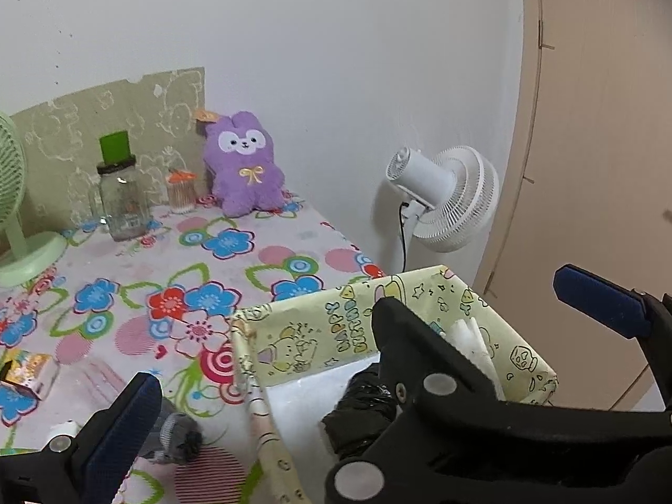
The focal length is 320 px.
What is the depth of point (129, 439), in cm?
8.2
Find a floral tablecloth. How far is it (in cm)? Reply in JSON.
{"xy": [185, 285], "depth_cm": 41.1}
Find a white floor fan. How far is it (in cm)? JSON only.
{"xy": [447, 195], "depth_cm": 68.6}
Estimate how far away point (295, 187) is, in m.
0.755
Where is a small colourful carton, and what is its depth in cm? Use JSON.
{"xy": [28, 370], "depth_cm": 25.1}
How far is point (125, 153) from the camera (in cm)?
45.0
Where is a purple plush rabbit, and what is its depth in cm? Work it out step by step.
Position in the image: (244, 163)
Opposite edges: (210, 171), (274, 157)
Size in pixels = √((274 − 210)² + (171 − 157)²) = 66 px
Actual size ≈ 12.2 cm
Depth = focal length × actual size / size in pixels = 320 × 12.2 / 66 = 59.2 cm
